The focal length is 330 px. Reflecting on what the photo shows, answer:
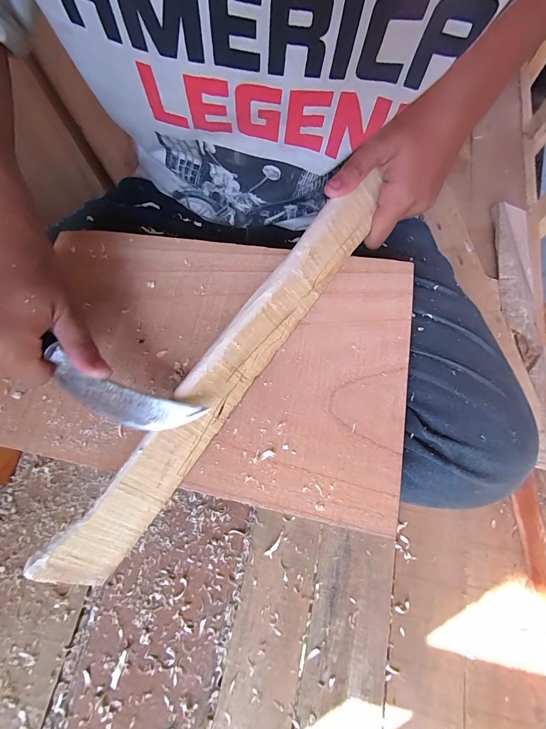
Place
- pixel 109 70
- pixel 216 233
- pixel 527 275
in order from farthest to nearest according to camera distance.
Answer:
pixel 527 275 → pixel 216 233 → pixel 109 70

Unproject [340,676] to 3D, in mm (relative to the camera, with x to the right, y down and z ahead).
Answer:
(75, 349, 382)

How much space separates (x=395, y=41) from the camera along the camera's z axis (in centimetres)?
19.7

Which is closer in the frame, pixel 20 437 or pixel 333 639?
pixel 20 437

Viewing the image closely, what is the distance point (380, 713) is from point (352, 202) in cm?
52.3

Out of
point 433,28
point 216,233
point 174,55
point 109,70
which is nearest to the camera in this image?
point 433,28

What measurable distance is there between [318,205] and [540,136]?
0.610 meters

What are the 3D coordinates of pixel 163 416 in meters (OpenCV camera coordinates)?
(-0.069, 0.033, 0.213)

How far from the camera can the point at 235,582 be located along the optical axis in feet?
1.364

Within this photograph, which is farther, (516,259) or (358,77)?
(516,259)

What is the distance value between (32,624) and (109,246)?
0.448m

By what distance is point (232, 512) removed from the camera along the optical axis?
1.446ft

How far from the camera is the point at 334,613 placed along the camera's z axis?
1.321ft

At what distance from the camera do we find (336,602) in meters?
0.406

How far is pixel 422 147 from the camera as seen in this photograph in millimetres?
251

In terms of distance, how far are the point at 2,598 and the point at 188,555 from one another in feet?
0.740

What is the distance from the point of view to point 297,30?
0.192 m

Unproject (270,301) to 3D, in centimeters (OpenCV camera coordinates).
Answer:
(-0.2, -4.6, 24.2)

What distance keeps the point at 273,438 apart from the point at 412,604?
1.072 ft

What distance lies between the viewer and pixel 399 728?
36.5cm

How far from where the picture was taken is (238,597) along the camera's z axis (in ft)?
1.339

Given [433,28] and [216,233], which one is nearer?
[433,28]

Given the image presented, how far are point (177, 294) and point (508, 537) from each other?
1.575 ft
